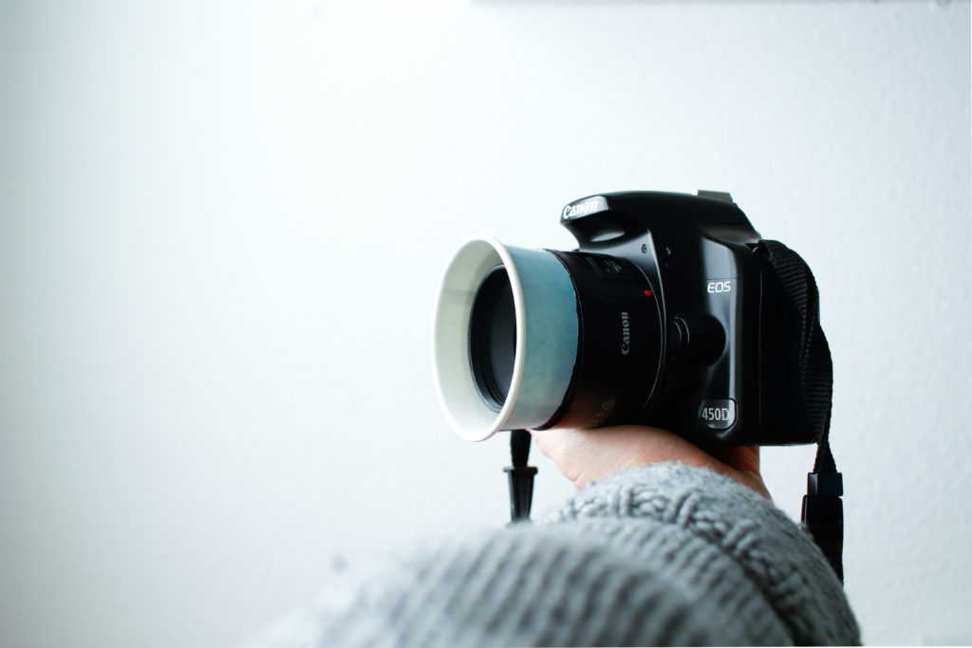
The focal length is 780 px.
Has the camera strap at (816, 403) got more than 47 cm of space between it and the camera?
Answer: No
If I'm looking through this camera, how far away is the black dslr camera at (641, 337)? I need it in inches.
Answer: 11.6 in
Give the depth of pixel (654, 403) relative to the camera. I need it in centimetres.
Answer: 30.3 cm
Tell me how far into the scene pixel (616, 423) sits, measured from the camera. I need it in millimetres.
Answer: 304 mm
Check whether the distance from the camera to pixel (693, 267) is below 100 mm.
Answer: No
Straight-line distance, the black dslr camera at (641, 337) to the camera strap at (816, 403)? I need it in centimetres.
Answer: 6.6 cm
